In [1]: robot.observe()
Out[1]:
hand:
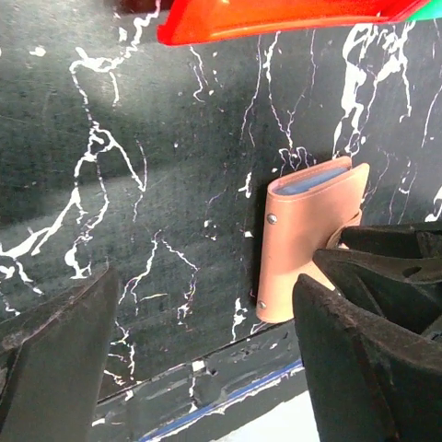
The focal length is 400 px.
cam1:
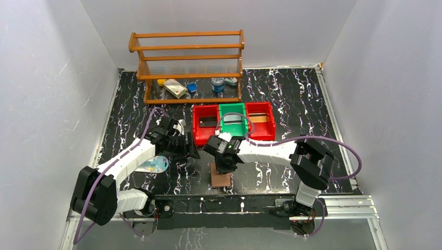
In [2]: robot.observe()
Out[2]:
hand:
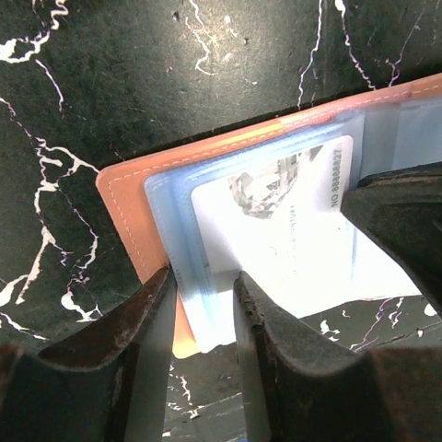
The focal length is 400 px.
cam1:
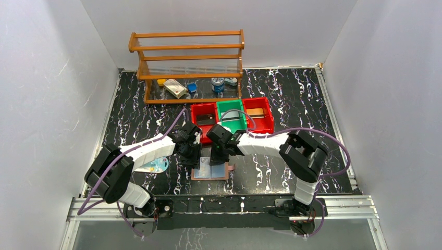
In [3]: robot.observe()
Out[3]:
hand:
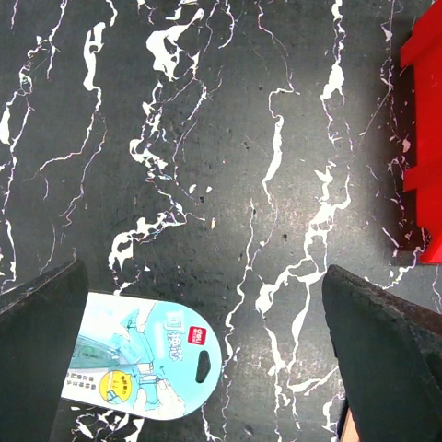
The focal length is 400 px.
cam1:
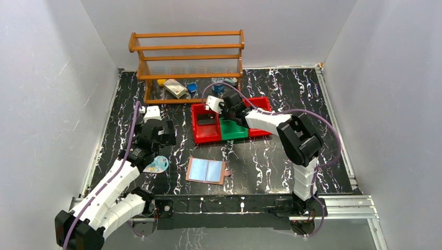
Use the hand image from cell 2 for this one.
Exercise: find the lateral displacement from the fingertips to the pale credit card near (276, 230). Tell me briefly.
Just about 0.026 m to the right.
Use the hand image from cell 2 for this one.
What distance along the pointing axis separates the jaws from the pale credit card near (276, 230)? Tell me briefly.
Something like 0.006 m.
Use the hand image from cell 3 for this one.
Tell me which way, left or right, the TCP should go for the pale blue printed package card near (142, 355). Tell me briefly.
For the pale blue printed package card near (142, 355), it's left.
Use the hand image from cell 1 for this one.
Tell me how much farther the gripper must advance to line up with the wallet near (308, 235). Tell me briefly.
Around 0.070 m forward.
